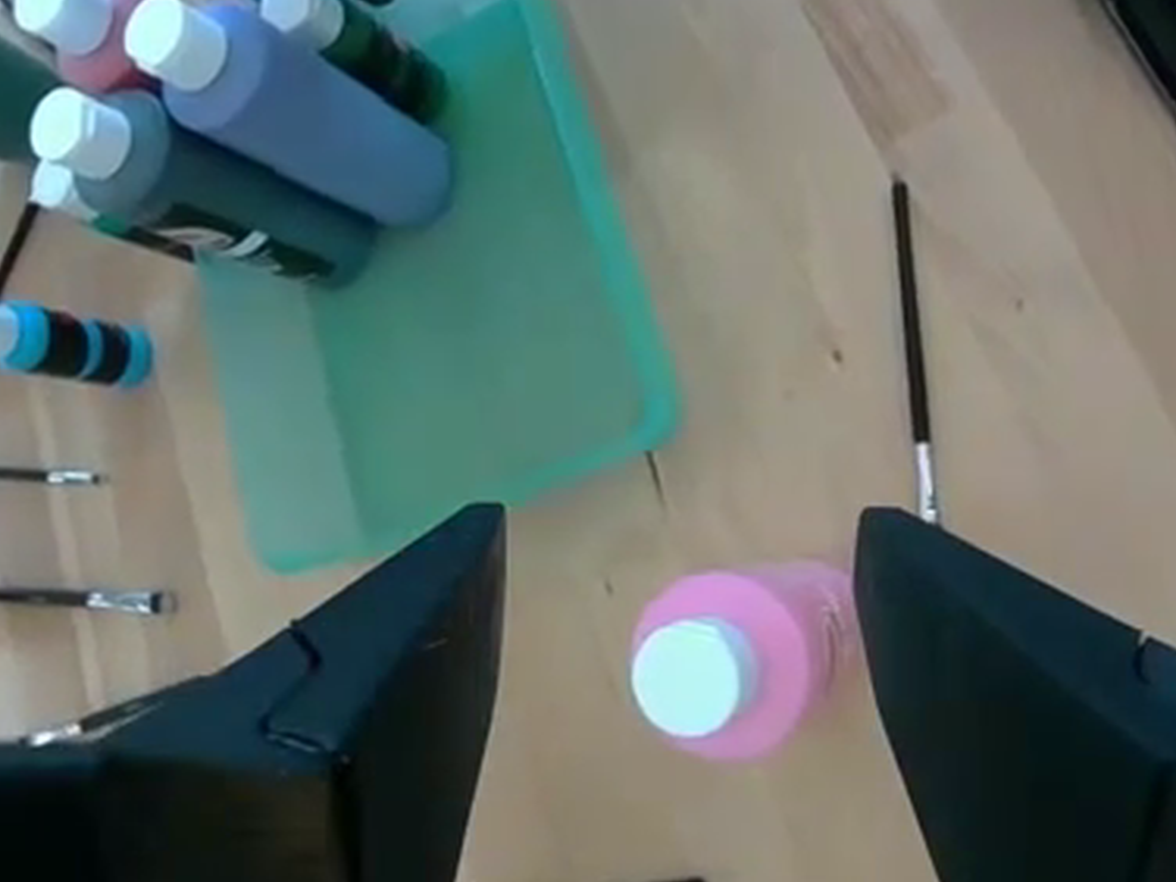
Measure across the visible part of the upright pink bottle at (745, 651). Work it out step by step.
True size ≈ 4.8 cm
Edges: (745, 570), (745, 758)
Apparent size = 758 − 570 = 188 px
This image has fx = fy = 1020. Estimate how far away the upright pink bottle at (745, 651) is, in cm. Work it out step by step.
Depth = focal length × true size ÷ apparent size = 1020 × 4.8 ÷ 188 = 26.0 cm
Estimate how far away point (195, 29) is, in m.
0.348
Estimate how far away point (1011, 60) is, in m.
0.394
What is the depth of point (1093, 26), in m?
0.385
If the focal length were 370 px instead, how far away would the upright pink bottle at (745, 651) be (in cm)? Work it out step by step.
Depth = focal length × true size ÷ apparent size = 370 × 4.8 ÷ 188 = 9.4 cm
